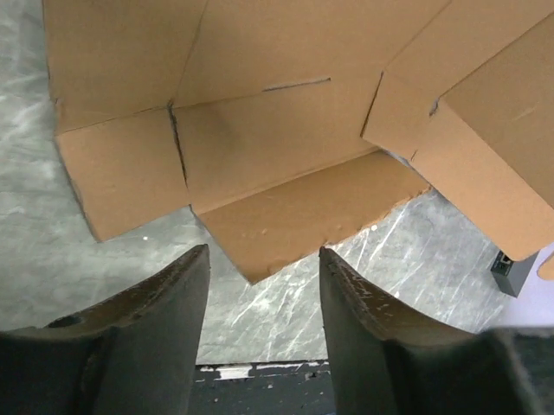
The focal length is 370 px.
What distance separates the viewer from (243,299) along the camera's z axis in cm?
27.1

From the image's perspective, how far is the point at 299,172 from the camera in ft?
0.887

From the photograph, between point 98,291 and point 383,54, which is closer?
point 98,291

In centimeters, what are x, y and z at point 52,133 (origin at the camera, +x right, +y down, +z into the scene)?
(-10.3, -3.4, 17.1)

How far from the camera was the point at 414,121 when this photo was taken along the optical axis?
326 mm

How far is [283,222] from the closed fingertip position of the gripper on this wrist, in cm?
8.5

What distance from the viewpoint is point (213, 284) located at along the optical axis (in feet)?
0.822

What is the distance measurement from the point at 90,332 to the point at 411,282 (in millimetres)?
409

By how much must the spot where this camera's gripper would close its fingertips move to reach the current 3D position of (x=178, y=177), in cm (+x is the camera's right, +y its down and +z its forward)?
(-5.1, -3.5, 6.5)

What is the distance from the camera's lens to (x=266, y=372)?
0.305 m

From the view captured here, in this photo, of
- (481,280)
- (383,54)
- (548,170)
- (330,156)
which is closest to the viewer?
(383,54)

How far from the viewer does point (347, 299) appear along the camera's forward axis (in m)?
0.090

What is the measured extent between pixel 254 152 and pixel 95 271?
0.116m

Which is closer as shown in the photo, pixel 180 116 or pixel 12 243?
pixel 12 243

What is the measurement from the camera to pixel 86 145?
18.0 cm

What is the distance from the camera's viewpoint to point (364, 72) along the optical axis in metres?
0.268

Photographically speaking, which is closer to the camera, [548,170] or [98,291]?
[98,291]

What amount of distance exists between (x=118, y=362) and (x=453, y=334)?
0.060m

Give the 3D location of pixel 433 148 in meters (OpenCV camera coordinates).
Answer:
(0.143, -0.054, 0.340)

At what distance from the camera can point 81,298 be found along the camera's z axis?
19.9cm

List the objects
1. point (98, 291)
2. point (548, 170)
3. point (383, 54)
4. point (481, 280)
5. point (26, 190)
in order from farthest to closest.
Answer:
point (481, 280), point (548, 170), point (383, 54), point (98, 291), point (26, 190)

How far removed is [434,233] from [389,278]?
84 millimetres

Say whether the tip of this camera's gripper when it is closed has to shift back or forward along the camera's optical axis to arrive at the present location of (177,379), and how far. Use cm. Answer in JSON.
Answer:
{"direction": "back", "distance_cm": 5.0}

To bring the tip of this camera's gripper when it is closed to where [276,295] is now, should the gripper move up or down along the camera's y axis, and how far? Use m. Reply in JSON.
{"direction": "down", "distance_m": 0.050}

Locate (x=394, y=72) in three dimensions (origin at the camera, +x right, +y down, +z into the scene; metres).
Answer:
(0.089, -0.102, 0.282)

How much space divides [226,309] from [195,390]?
0.204 feet

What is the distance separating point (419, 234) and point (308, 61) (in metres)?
0.257
